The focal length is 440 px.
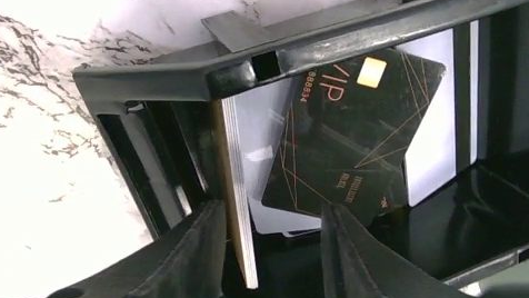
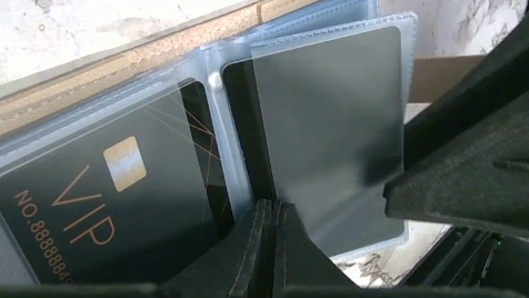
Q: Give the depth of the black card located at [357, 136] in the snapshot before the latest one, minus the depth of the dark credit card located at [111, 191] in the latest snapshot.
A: 0.086 m.
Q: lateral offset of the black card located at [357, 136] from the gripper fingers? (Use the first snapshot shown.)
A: Right: 0.034 m.
